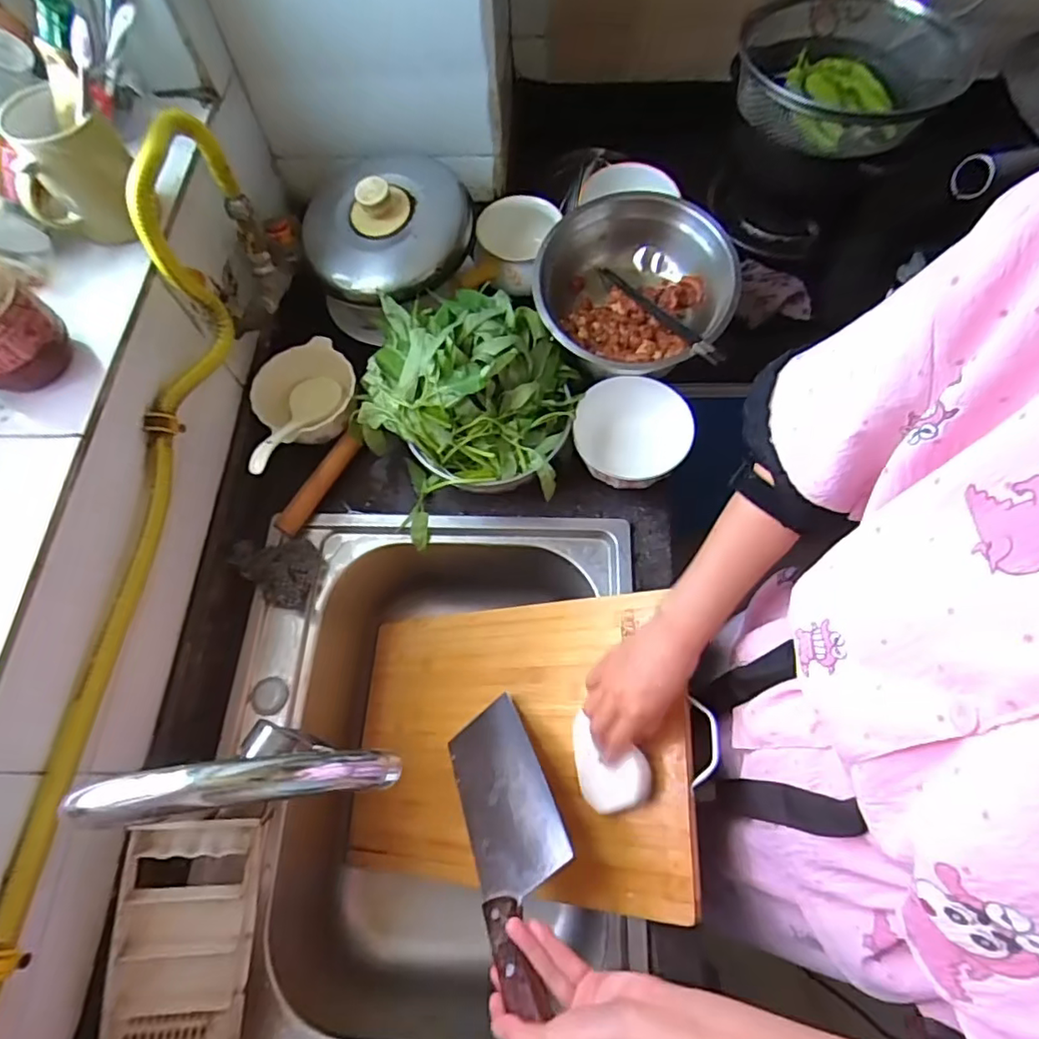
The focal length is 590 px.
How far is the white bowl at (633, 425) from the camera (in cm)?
71.1
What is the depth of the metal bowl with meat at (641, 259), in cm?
71.1
